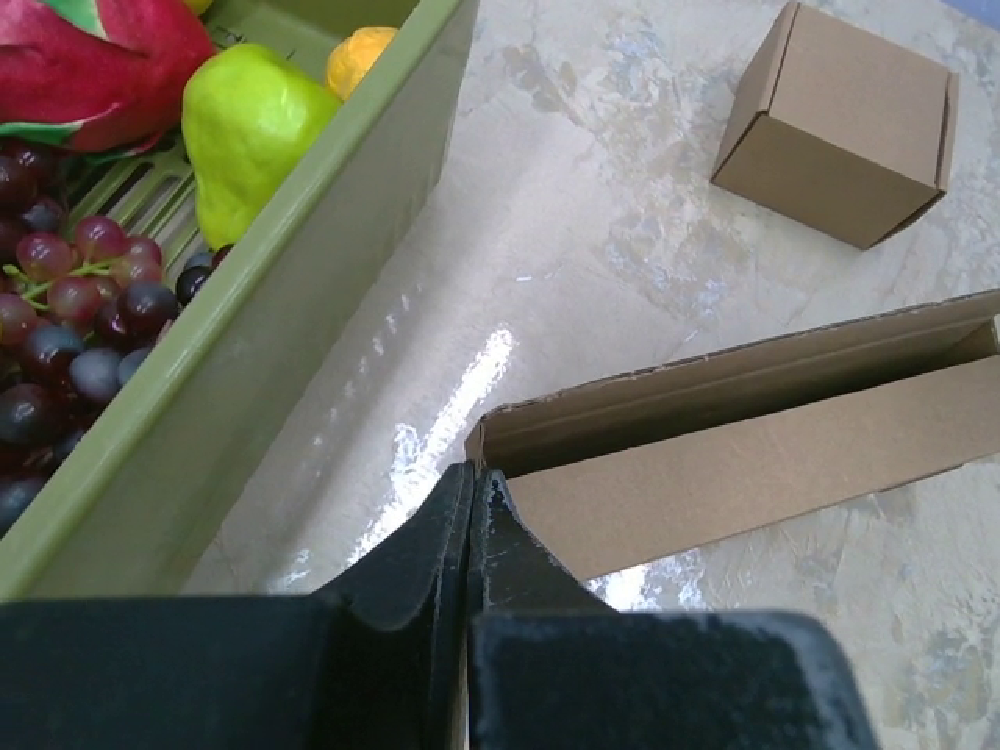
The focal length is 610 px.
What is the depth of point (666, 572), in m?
0.297
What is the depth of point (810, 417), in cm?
17.8
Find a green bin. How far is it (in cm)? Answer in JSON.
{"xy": [127, 516], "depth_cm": 14.2}
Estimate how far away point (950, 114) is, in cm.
35.4
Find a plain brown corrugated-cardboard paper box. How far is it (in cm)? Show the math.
Position in the image: (838, 139)
Opposite edges: (805, 222), (884, 42)
Size in pixels = √((884 - 805)² + (222 - 42)²) = 197 px
Actual size ≈ 11.4 cm
Distance from the camera = focal length · actual size / size in pixels = 610 · 11.4 / 197 = 35.3 cm
